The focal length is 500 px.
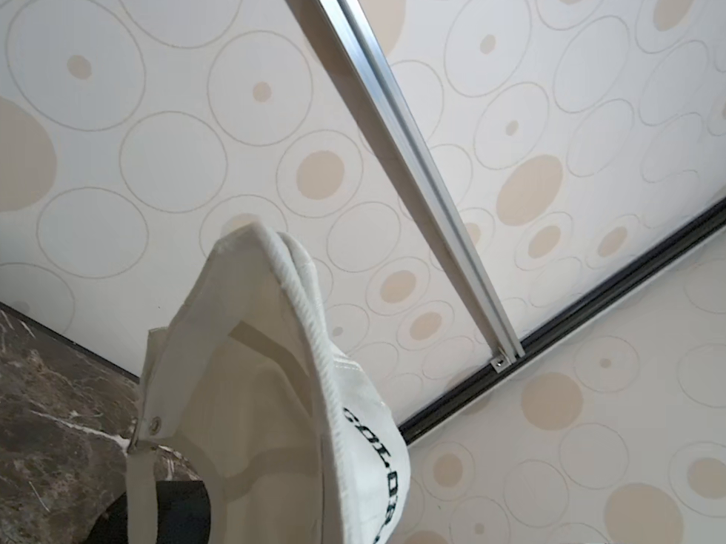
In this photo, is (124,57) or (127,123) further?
(127,123)

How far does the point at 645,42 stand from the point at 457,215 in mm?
300

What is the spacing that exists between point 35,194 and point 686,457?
0.913 meters

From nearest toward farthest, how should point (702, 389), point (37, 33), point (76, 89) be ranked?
point (37, 33) → point (76, 89) → point (702, 389)

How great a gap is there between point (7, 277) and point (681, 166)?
0.938m

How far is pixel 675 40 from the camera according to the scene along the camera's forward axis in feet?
2.188

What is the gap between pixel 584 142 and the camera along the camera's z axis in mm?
708

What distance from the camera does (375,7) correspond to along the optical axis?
0.504 meters

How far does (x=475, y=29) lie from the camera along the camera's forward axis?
1.823 feet

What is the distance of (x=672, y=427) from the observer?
30.63 inches

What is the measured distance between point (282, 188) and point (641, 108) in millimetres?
503

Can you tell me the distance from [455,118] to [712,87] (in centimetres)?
41.1

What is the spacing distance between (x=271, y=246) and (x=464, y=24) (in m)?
0.504

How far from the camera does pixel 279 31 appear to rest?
0.485 metres

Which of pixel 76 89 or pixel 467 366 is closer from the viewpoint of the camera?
pixel 76 89

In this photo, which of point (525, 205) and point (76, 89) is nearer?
point (76, 89)

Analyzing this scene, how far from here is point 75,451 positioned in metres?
0.442

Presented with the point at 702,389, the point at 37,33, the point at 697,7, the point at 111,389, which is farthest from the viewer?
the point at 702,389

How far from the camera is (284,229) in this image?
0.612 metres

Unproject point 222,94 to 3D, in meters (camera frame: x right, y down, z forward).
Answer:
(-0.137, -0.158, 0.497)

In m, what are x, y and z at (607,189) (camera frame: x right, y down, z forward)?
(0.371, -0.114, 0.784)

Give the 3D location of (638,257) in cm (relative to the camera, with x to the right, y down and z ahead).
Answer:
(49.9, -1.9, 92.6)

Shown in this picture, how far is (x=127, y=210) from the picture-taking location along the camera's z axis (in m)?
0.523
